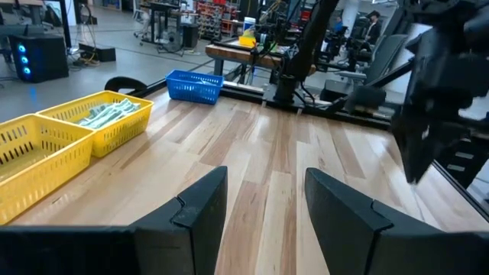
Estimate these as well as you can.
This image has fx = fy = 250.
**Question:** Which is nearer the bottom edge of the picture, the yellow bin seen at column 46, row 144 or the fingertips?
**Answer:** The fingertips are closer to the bottom edge than the yellow bin seen at column 46, row 144.

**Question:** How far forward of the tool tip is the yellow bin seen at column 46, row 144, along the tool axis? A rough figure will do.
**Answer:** Approximately 0.24 m.

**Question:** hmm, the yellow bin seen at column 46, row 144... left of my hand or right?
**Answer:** Looks like left.

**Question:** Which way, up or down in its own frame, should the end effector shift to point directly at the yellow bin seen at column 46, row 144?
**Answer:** It's down in the gripper's frame.

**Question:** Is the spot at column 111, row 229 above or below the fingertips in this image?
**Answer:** The spot at column 111, row 229 appears below the fingertips in the image.

